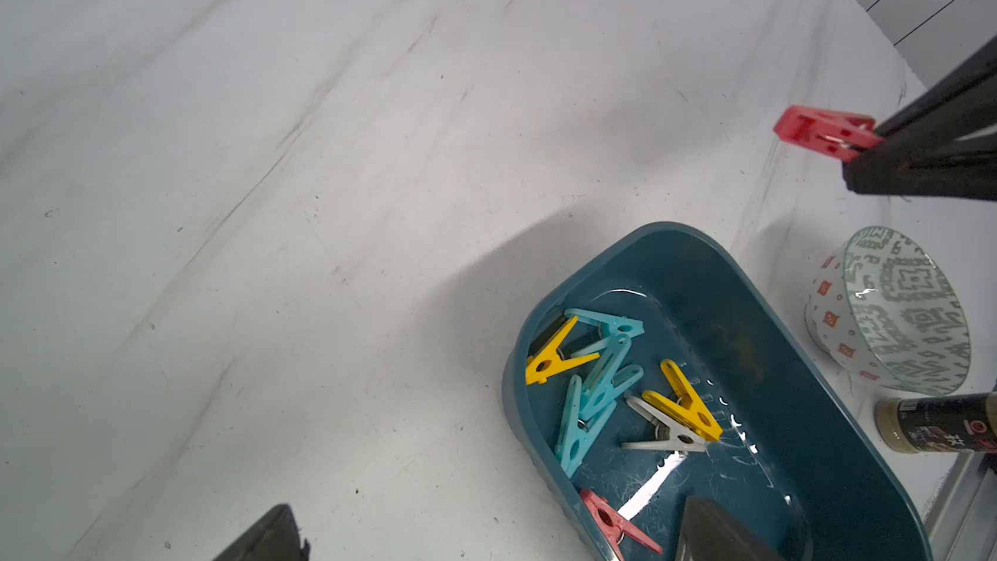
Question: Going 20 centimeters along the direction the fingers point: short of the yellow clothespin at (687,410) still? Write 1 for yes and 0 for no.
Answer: 0

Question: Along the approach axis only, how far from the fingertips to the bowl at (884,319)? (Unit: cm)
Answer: I'd say 22.5 centimeters.

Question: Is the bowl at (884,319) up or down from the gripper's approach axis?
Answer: It's down.

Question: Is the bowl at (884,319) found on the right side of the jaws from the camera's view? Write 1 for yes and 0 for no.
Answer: 1

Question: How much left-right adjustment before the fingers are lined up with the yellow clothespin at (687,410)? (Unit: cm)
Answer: Something like 13.7 centimeters right.

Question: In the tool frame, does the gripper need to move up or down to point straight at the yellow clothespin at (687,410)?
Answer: Move down.

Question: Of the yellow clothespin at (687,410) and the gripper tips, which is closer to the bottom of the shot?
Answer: The gripper tips are nearer the bottom of the shot than the yellow clothespin at (687,410).

